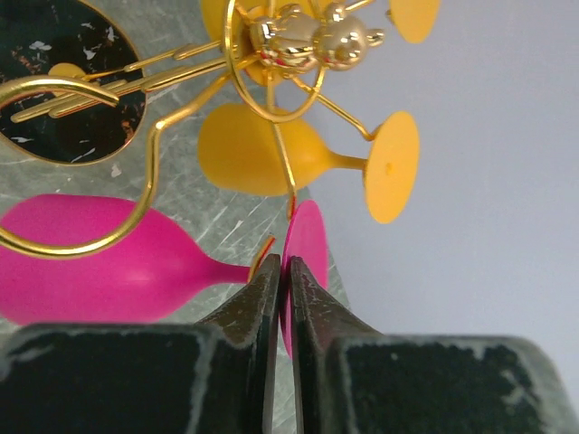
| the spot at pixel [494, 171] depth (cm) | 41.2 |
| the spot at pixel [32, 102] depth (from camera) (cm) | 31.3 |
| depth reading for the spot at pixel [389, 158] (cm) | 23.2 |
| nearer the camera, the spot at pixel [459, 60] or the spot at pixel [201, 280] | spot at pixel [201, 280] |
| the spot at pixel [494, 171] → the spot at pixel [394, 319] length (cm) | 47.5 |
| the spot at pixel [394, 319] vs the spot at pixel [560, 335] closest | spot at pixel [560, 335] |
| line length the spot at pixel [459, 60] to the spot at pixel [32, 102] (cm) | 41.1 |
